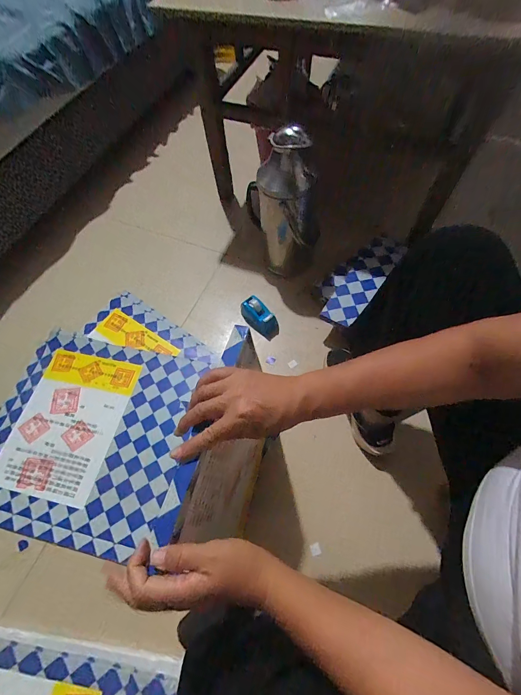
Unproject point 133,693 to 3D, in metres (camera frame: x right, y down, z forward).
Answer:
(-0.223, 0.608, 0.552)

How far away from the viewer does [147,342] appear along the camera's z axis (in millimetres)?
895

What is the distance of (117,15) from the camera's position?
1.077 meters

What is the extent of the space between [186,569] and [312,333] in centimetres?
68.6

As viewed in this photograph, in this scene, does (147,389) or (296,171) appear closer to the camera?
(296,171)

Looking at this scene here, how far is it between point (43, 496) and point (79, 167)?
1.161m

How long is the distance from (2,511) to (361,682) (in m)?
0.824

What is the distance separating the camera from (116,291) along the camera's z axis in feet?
3.834

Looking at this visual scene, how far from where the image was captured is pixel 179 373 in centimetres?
84.9

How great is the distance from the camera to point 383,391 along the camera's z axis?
0.373 meters

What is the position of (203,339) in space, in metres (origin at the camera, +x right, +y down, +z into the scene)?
(-0.162, -0.022, 0.902)

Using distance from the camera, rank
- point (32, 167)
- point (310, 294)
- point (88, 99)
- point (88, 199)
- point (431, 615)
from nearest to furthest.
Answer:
point (431, 615) → point (310, 294) → point (88, 99) → point (32, 167) → point (88, 199)

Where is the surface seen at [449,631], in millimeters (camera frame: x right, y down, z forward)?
(324, 487, 540)

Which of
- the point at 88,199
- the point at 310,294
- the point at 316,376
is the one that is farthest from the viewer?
the point at 88,199

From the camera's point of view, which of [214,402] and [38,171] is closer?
[214,402]

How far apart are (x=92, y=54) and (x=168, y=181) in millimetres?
402

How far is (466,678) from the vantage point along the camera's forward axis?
24.9 cm

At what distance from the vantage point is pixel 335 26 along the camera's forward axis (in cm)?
57.7

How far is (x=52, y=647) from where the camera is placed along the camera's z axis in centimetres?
59.4

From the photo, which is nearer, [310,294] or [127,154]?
[310,294]

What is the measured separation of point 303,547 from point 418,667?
0.439 metres

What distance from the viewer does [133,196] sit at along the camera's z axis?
120.8 cm

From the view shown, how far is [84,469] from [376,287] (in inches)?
34.04
